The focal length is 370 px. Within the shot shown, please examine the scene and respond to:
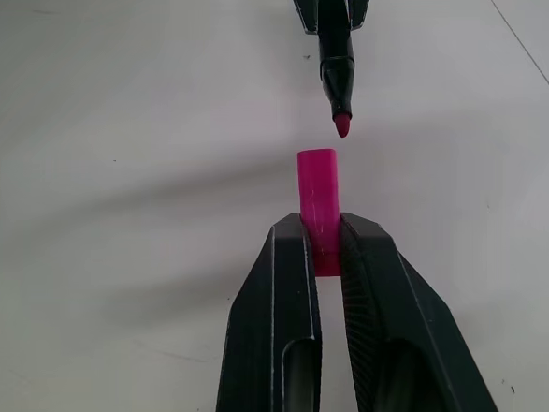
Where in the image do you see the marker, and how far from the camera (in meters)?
[336, 60], 0.132 meters

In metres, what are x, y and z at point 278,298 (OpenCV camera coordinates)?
(0.001, 0.016, 0.065)

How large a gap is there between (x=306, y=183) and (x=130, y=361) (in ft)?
0.294

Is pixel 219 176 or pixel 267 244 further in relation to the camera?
pixel 219 176

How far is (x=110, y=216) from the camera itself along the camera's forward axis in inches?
5.82

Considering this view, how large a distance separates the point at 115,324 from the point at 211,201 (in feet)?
0.200

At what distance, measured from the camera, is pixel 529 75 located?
24.9cm

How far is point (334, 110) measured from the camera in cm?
12.9

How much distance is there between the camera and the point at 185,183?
16.1 centimetres

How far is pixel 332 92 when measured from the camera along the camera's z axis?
0.428 ft

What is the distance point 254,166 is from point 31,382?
11.7 cm

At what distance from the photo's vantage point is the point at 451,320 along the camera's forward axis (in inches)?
2.53

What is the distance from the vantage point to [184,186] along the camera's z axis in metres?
0.160

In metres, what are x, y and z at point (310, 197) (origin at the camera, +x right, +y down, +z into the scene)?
(0.009, -0.002, 0.096)

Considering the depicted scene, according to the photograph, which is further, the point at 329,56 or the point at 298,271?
the point at 329,56

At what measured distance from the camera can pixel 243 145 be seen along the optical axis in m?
0.173

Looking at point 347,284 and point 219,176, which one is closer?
point 347,284

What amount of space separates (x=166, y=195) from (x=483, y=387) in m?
0.131
